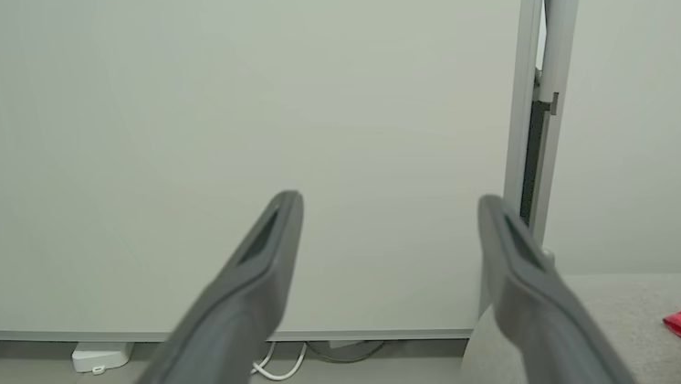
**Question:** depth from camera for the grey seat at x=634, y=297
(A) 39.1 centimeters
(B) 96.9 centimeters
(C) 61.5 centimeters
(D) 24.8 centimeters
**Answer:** A

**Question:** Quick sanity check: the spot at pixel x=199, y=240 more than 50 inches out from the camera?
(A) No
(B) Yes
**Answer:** A

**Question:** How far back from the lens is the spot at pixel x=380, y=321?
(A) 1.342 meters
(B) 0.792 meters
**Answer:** B

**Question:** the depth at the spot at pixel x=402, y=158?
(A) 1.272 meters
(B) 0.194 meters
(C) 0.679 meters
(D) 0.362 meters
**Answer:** C

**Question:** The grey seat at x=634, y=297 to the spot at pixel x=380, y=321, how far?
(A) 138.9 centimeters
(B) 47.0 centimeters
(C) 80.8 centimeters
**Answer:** B

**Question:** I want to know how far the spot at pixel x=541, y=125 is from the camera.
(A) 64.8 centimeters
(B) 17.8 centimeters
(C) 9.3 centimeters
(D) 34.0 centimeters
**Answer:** A

